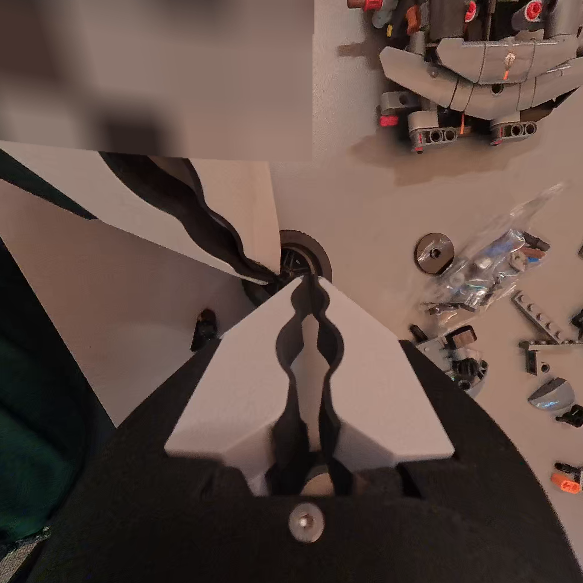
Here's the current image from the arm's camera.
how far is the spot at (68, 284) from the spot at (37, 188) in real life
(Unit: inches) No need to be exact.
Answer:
3
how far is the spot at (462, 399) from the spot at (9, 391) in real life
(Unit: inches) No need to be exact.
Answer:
12
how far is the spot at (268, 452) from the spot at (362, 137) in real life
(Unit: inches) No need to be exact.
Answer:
7
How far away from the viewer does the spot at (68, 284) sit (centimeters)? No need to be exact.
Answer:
17
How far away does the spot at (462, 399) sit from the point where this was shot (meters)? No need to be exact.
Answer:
0.07
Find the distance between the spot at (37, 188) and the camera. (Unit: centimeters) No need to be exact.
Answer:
9
